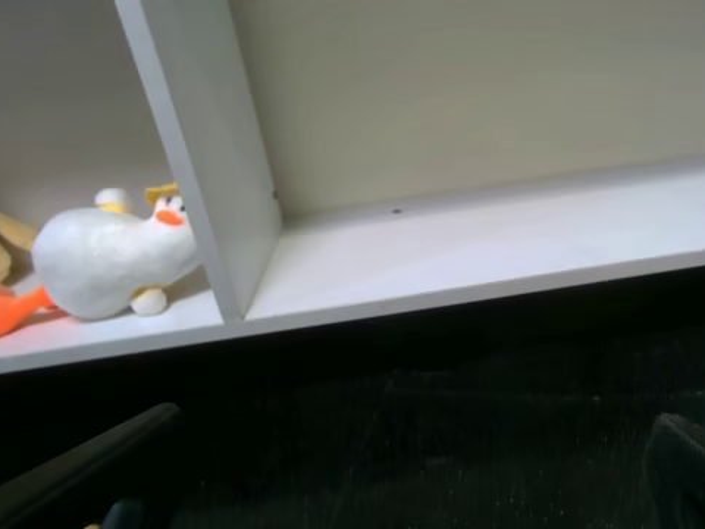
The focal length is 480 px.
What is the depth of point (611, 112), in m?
0.438
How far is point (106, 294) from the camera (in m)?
0.307
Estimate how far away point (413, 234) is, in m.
0.390
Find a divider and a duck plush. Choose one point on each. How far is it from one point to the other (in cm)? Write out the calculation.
Divider: pixel (179, 30), depth ≈ 26.4 cm
Duck plush: pixel (107, 256), depth ≈ 29.8 cm
Difference in the image plane ≈ 13.9 cm
Depth difference = 29.8 - 26.4 = 3.4 cm
Total distance = √(difference in the image plane² + depth difference²) = √(13.9² + 3.4²) = 14.3 cm
